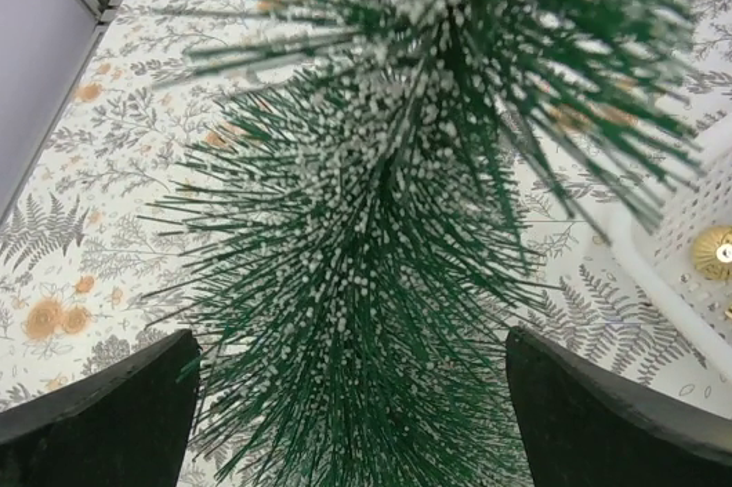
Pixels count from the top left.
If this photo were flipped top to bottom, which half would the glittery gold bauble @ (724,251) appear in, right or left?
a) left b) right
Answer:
b
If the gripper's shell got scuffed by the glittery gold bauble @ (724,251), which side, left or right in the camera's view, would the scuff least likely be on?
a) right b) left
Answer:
b
